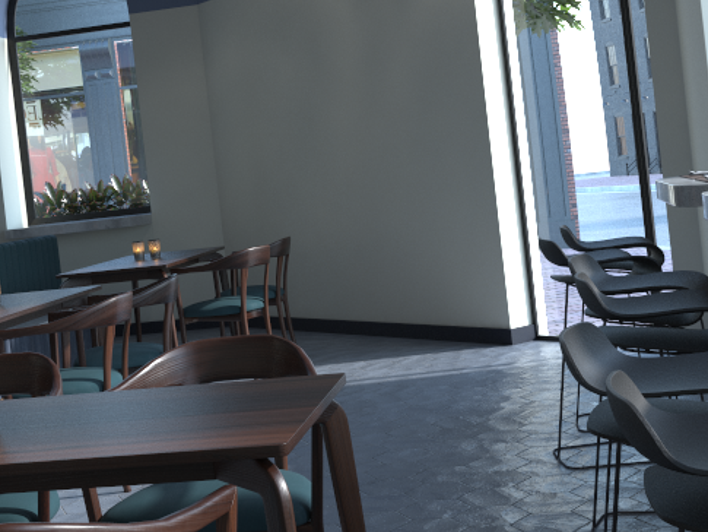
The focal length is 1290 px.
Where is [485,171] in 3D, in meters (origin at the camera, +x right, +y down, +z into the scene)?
(0.81, -0.59, 8.09)

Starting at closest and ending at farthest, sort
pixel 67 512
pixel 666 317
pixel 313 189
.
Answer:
pixel 666 317 < pixel 67 512 < pixel 313 189

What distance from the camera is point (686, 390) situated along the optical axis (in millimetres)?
2239

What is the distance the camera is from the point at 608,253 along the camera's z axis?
16.9 feet

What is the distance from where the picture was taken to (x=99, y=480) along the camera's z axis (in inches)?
94.1

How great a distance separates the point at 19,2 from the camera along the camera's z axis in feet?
37.0

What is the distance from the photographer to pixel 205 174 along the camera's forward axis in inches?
421

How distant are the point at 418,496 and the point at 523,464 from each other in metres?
0.53

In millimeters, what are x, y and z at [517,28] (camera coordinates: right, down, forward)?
(1009, -1467, 7992)

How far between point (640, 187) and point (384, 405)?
203 centimetres

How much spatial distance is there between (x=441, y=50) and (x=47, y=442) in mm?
6198

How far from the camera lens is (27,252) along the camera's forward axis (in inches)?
353

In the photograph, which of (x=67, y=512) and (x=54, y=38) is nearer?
(x=67, y=512)

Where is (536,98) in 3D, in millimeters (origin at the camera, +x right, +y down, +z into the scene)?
(1115, -1025, 7951)

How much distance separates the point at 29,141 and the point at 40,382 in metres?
8.25

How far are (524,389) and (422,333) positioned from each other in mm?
2222

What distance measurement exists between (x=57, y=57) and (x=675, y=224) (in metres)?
6.31

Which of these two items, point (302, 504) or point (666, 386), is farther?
point (302, 504)

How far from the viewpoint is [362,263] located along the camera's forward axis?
363 inches

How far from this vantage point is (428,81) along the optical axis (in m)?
8.40

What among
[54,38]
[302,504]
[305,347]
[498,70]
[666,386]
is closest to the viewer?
[666,386]

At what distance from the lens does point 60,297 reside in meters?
5.91

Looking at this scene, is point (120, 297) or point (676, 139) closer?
point (120, 297)
